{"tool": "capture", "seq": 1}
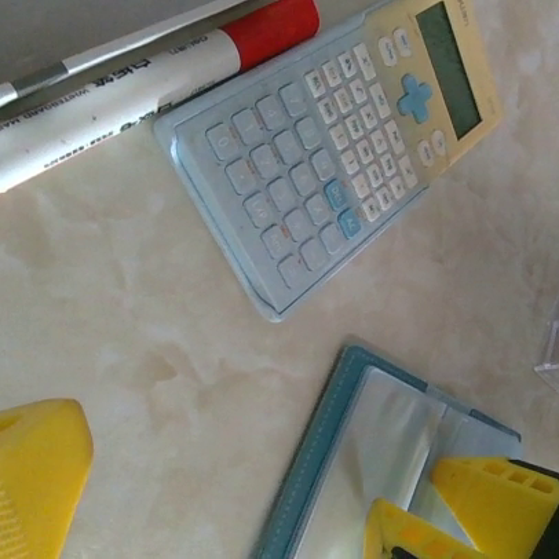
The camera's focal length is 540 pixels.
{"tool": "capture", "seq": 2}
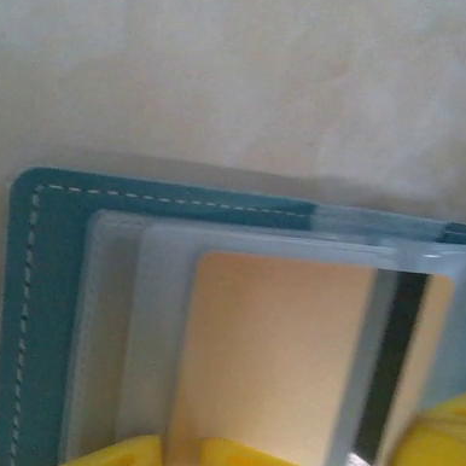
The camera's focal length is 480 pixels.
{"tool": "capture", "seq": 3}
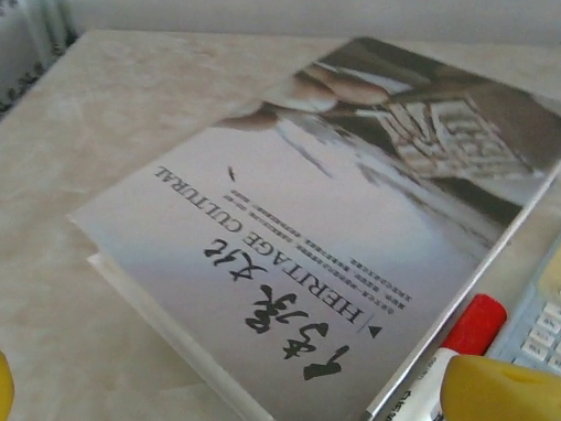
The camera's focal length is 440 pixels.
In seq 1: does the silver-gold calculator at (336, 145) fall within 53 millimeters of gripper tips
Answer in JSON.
{"estimate": false}

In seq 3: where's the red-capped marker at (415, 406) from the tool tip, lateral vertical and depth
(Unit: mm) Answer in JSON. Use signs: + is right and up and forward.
{"right_mm": 79, "up_mm": -76, "forward_mm": 57}

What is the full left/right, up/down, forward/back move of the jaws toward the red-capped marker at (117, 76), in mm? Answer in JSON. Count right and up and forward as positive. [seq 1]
{"right_mm": -70, "up_mm": 44, "forward_mm": 90}

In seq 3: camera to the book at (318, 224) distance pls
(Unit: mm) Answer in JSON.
{"estimate_mm": 215}

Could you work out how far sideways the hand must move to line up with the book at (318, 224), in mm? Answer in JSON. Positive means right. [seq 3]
{"right_mm": 46}

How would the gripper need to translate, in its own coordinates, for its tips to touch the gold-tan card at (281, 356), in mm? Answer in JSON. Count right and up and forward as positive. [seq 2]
{"right_mm": 21, "up_mm": 15, "forward_mm": 14}

